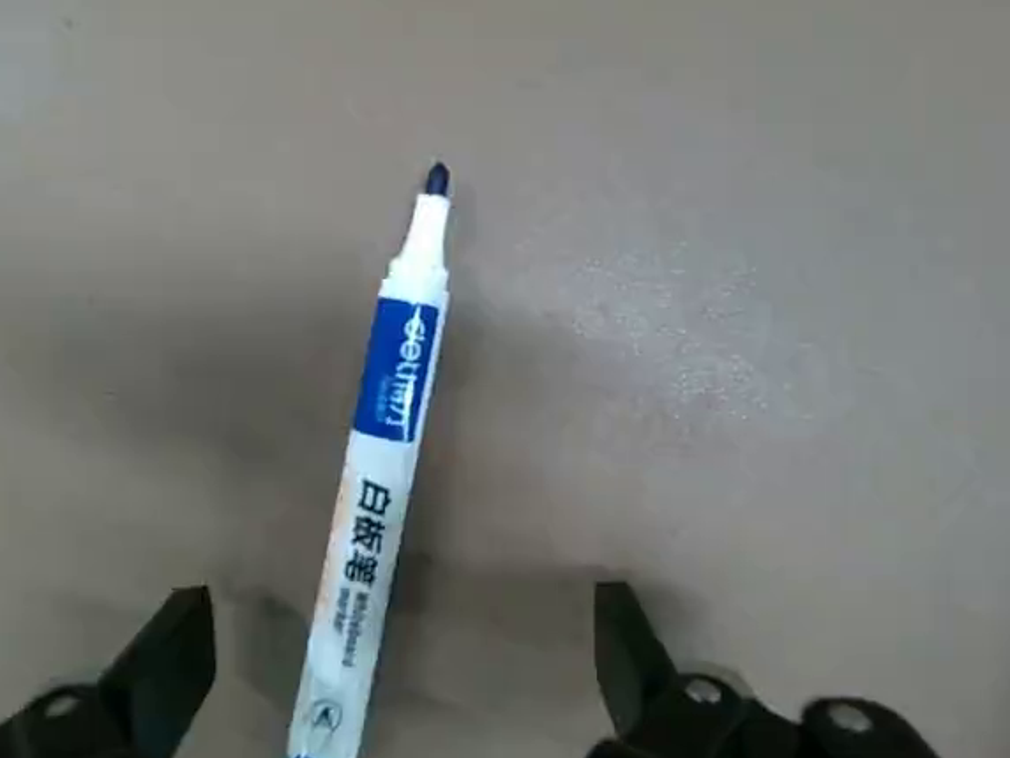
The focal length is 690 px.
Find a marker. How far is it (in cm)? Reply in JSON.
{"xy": [345, 642], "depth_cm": 14.0}
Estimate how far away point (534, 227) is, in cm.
15.0
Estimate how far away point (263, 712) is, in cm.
15.5
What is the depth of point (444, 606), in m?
0.15
